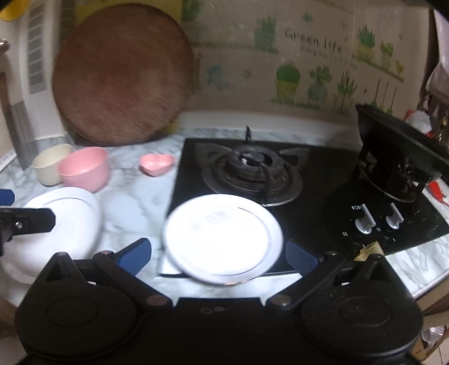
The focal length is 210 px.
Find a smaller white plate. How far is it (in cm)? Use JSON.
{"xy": [222, 239], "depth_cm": 27.7}
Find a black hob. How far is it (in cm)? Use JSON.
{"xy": [323, 202], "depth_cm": 35.9}
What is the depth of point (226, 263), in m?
0.24
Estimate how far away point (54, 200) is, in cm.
29.1
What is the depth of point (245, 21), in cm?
44.1
